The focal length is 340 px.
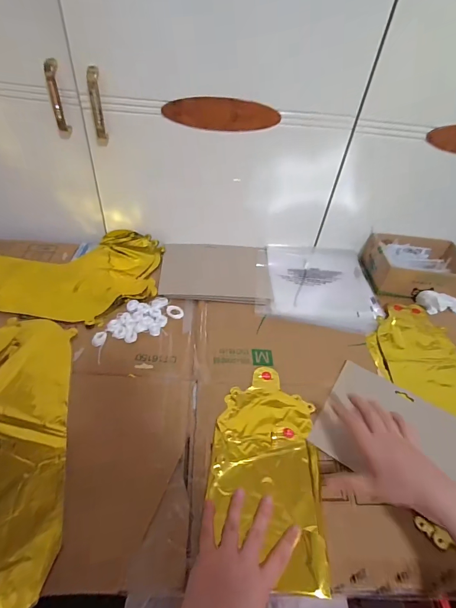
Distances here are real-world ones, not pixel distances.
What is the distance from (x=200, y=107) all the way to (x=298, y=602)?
0.729 metres

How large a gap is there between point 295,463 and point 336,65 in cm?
64.9

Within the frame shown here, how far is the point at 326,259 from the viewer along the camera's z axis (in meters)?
0.770

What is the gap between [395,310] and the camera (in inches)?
25.97

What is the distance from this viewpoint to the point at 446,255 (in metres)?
0.756

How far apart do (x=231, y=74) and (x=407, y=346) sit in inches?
23.46

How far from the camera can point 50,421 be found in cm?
44.6

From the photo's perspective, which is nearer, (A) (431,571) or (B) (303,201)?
(A) (431,571)

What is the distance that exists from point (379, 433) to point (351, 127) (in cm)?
51.5

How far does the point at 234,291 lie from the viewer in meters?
0.815

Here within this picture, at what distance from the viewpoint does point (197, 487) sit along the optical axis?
1.370 ft

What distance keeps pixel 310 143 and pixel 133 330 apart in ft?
1.604

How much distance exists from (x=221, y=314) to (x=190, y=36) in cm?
50.1

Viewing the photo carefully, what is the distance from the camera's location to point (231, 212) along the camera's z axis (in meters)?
0.776

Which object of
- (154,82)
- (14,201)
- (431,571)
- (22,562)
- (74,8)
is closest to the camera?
(22,562)

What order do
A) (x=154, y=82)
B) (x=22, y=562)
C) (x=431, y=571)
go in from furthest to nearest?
(x=154, y=82), (x=431, y=571), (x=22, y=562)

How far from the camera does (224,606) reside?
33.8 centimetres

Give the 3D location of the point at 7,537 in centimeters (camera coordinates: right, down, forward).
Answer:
(-23.4, 24.9, 36.1)

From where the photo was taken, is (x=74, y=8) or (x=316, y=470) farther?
(x=74, y=8)

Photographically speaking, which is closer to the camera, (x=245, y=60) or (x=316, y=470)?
(x=316, y=470)

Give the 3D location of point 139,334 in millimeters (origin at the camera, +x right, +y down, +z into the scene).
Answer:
(-147, 50, 561)

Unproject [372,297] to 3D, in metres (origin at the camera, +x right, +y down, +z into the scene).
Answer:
(0.287, -0.012, 0.672)

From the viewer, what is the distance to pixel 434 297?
66.2 cm
